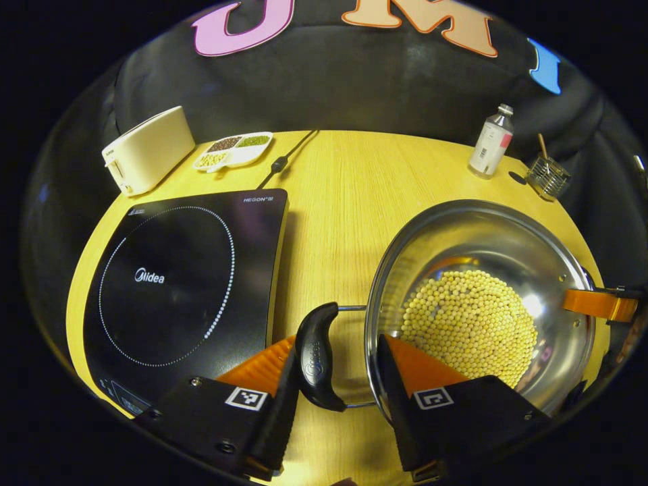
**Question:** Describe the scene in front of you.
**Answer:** A light wooden table holds a black Midea cooktop on the left and a shiny metal pan of pale yellow beans on the right. Further back are a cream toaster-like appliance, a white divided dish with small piles of beans or grains, a bottle and a small metal mesh holder. Dark fabric hangs behind the table with large colourful letters on it.

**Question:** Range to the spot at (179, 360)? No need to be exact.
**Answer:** ~5 inches.

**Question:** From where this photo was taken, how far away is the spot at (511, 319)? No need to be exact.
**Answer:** ~6 inches.

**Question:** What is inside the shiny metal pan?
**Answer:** Pale yellow beans

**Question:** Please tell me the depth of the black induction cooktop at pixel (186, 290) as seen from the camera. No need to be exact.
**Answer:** ~6 inches.

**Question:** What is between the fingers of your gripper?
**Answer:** The black handle of the metal pan is between your gripper's fingers.

